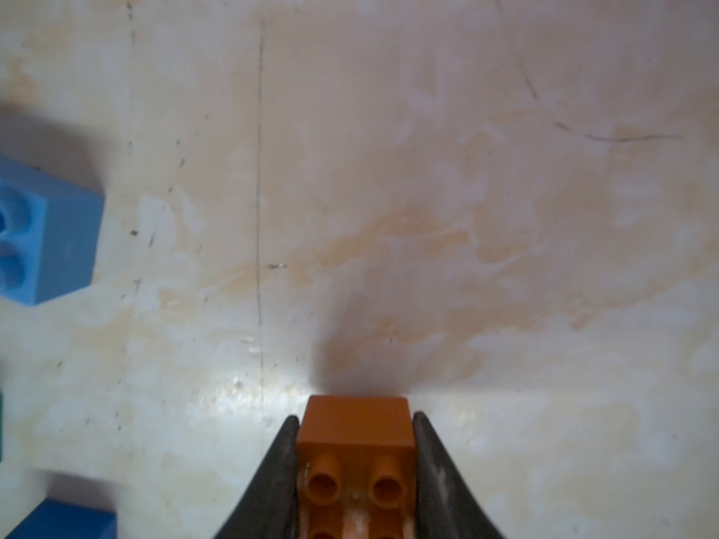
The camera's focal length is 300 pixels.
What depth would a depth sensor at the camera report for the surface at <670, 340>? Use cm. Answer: About 10.4 centimetres.
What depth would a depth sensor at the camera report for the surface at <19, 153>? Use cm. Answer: About 9.6 centimetres.
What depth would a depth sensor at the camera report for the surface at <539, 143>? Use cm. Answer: About 9.1 centimetres.
